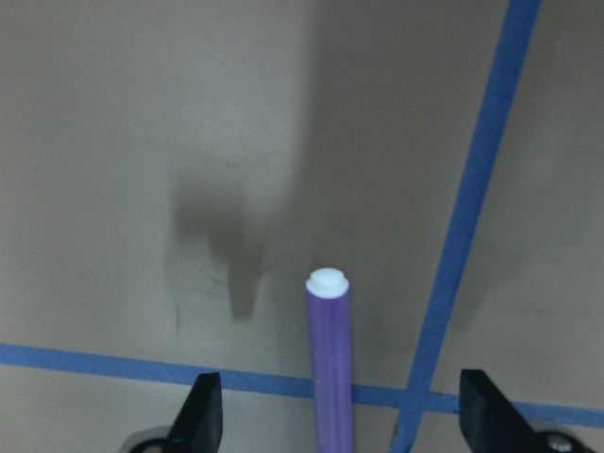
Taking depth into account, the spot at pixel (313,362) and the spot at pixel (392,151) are 0.09 meters apart.
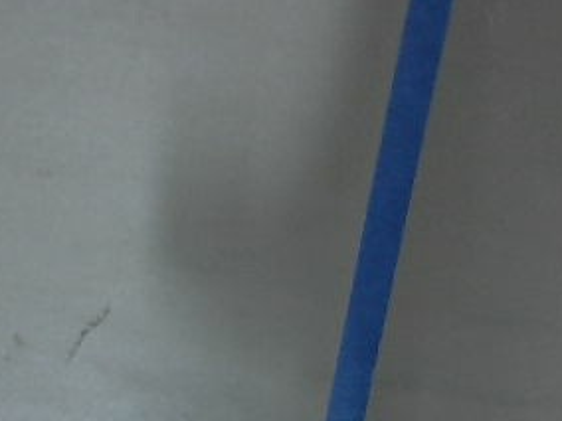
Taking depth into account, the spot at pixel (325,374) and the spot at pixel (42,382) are 0.07 meters apart.
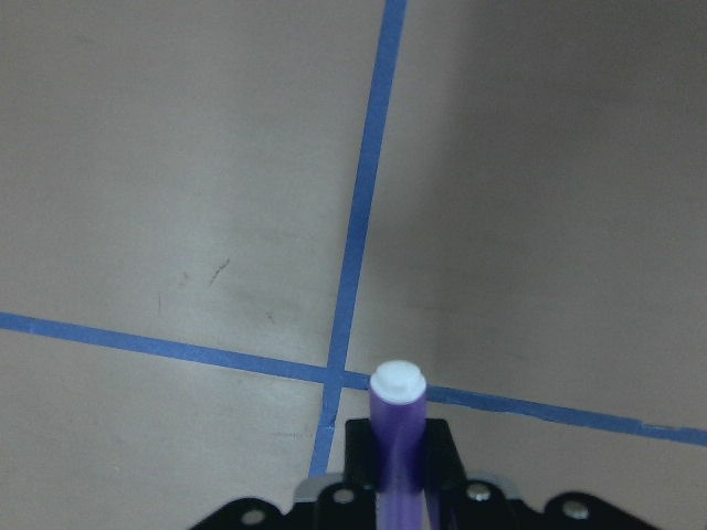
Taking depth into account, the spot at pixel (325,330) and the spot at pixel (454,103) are 0.14 meters apart.
